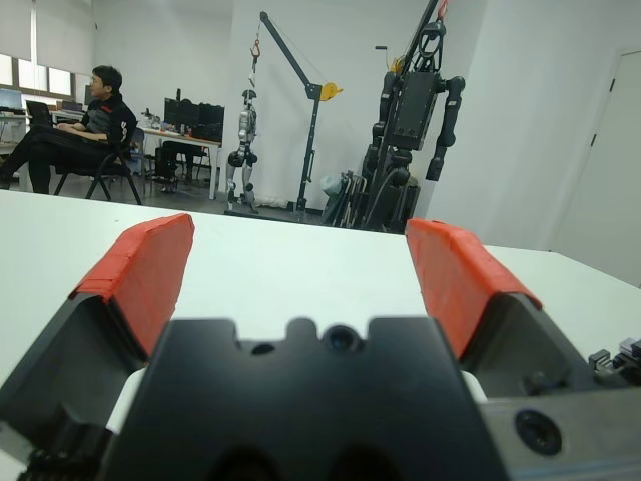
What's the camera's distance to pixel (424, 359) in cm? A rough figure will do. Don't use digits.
Five centimetres.
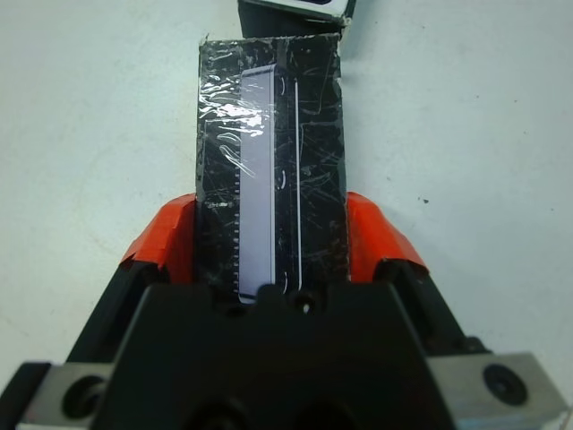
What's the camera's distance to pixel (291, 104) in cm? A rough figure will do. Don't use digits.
Ten centimetres.
